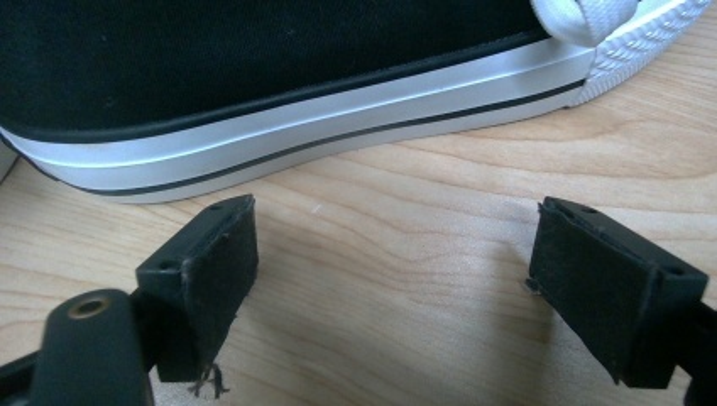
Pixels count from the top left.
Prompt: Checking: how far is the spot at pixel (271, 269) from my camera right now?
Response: Roughly 4.1 inches.

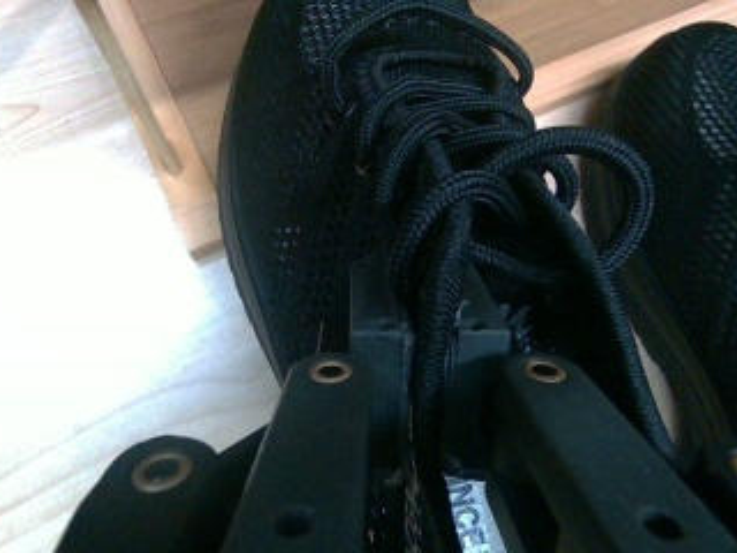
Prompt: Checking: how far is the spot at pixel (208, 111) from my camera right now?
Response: Roughly 9.1 inches.

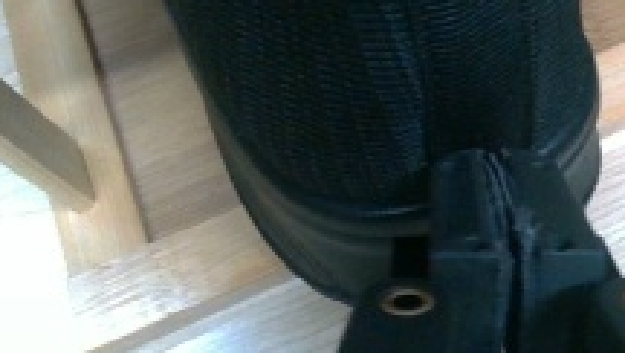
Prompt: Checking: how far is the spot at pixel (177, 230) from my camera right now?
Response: Roughly 6.6 inches.

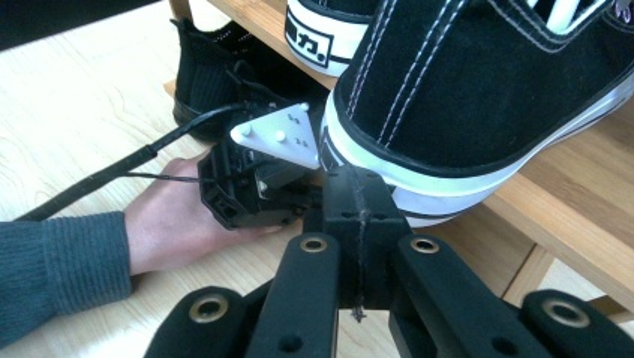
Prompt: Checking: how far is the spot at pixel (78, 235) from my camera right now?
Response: Roughly 8.6 inches.

